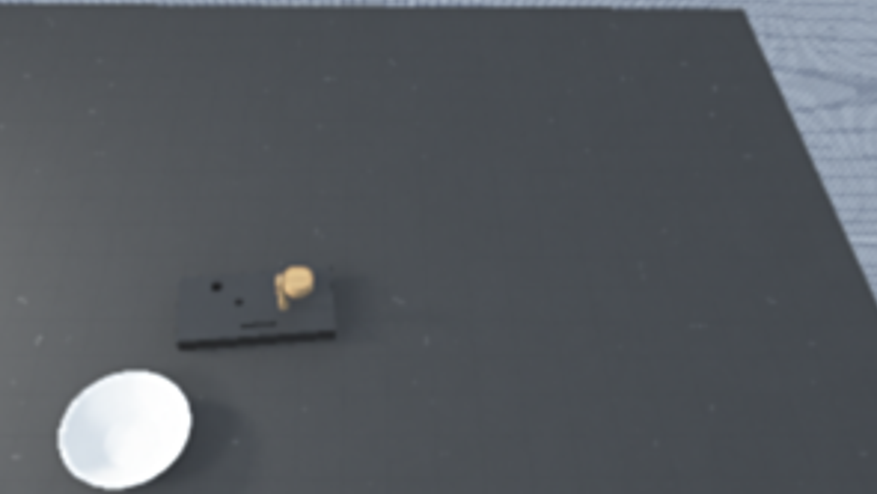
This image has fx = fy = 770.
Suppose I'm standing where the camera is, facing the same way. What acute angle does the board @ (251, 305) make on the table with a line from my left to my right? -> ~8°
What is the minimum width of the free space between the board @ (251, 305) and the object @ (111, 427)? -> ~46 mm
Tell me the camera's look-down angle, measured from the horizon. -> ~50°
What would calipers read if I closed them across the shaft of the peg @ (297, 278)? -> ~27 mm
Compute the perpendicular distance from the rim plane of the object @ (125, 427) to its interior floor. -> ~27 mm
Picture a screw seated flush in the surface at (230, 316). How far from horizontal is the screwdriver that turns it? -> ~88°
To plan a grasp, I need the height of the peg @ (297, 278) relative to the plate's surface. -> ~11 mm
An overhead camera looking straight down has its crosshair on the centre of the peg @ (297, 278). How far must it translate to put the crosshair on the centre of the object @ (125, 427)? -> ~210 mm
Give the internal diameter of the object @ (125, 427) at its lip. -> ~103 mm
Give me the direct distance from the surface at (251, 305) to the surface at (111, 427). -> ~168 mm
